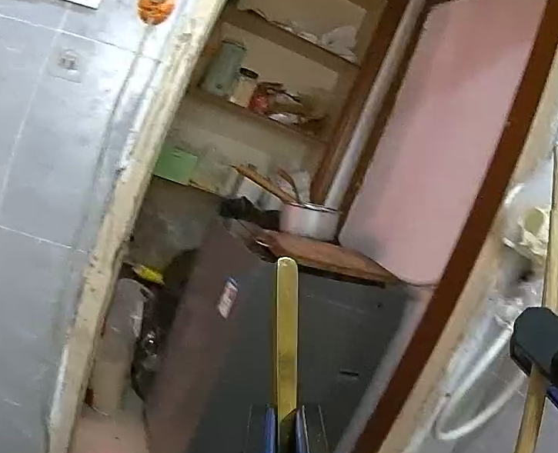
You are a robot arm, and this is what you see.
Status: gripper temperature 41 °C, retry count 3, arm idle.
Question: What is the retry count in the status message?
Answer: 3

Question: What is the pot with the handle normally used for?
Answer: Cooking food

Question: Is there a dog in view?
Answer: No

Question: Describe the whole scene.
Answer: The tilted view looks past a grey tiled wall and through a worn, pale frame into a cluttered storage area. A dark grey cabinet-like unit has a wooden board and a pot on top, with shelves of jars and other items behind it. A pink panel with a dark brown frame stands to the right.

Question: depth check: the point @ (529, 432) beyond point (92, 411)?
Answer: no

